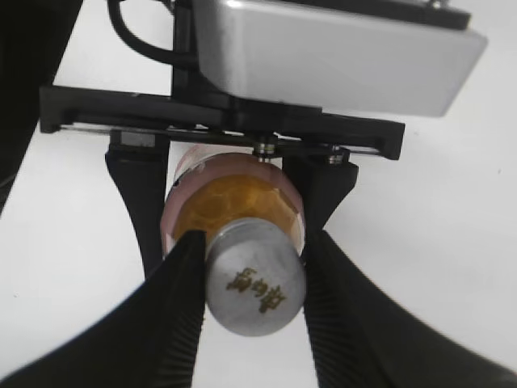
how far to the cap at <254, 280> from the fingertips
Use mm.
11 millimeters

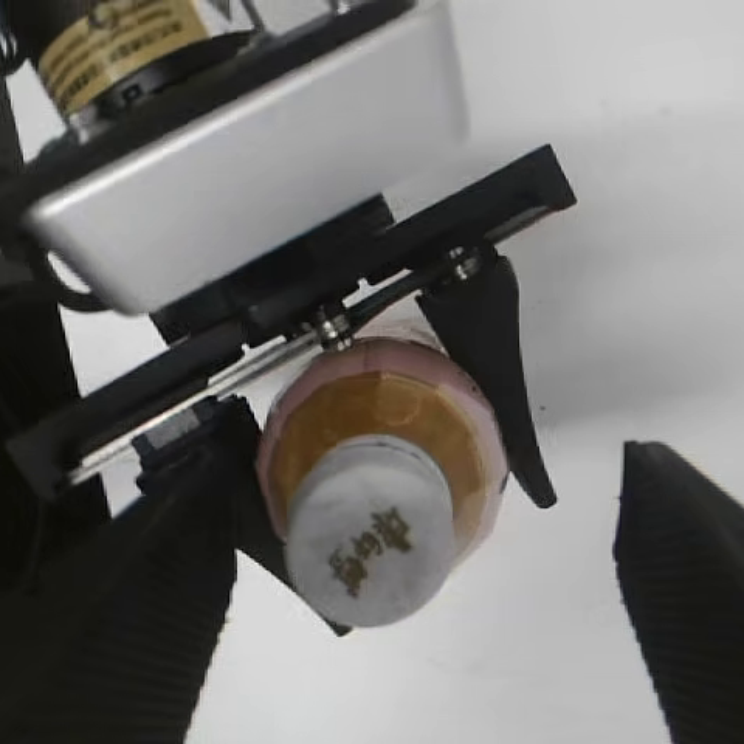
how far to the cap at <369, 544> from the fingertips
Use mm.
21 millimeters

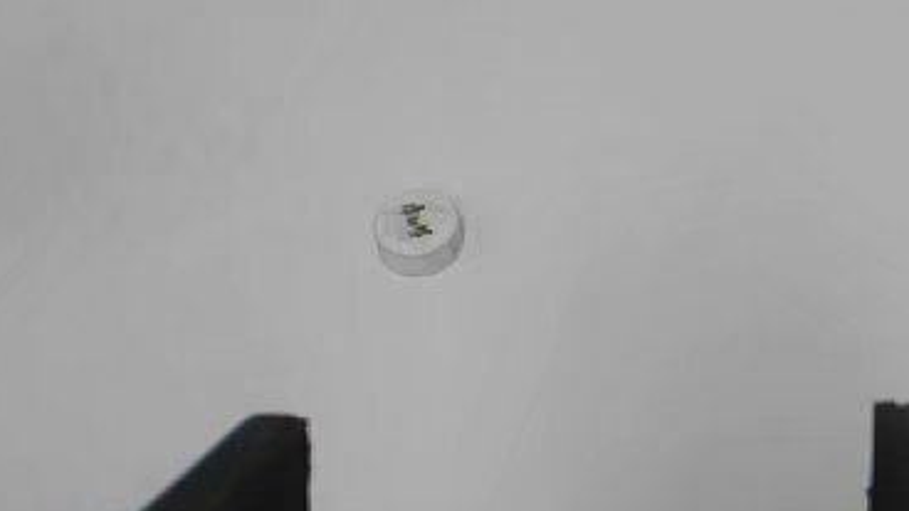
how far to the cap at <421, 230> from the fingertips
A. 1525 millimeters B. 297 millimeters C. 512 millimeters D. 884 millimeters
B

